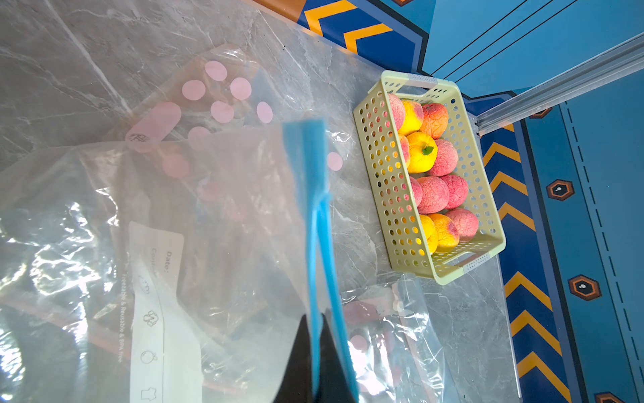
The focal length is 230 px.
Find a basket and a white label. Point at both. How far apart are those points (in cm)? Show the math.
Basket: at (408, 251), depth ≈ 33.9 cm
White label: at (166, 376), depth ≈ 21.7 cm
Offset in the image plane ≈ 29.5 cm
Depth offset = 33.9 - 21.7 = 12.2 cm
Straight-line distance = √(offset in the image plane² + depth offset²) = √(29.5² + 12.2²) = 31.9 cm
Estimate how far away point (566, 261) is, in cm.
49.5
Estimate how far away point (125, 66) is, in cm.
25.1
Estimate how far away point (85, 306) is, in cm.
20.1
